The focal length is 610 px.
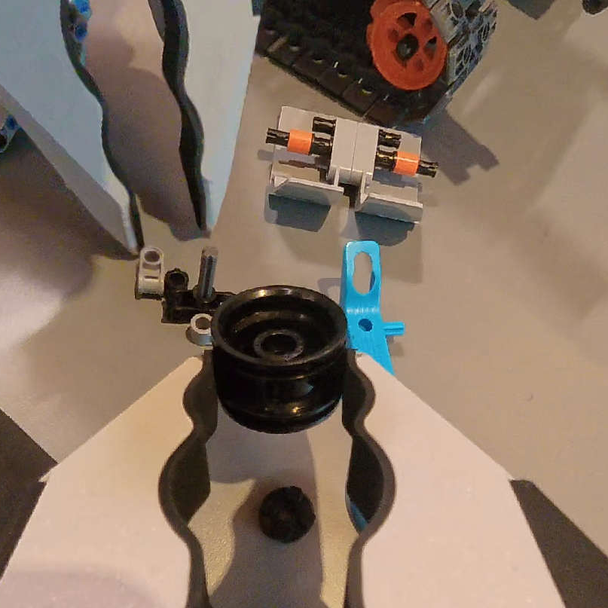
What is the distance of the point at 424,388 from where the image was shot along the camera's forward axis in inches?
7.83

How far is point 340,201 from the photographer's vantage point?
0.236 metres

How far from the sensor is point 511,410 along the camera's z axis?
201mm

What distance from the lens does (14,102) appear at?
6.26 inches

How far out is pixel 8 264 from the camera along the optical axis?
0.194 metres

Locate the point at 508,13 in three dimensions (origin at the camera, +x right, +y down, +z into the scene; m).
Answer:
(0.094, -0.127, 0.317)

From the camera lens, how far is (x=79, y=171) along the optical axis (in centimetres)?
17.5

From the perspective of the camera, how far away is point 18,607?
0.214 ft

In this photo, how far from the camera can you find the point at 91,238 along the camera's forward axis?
0.673 ft

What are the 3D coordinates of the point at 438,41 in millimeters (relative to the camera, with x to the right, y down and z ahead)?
(48, -89, 243)

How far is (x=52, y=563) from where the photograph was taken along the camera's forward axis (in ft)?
0.235
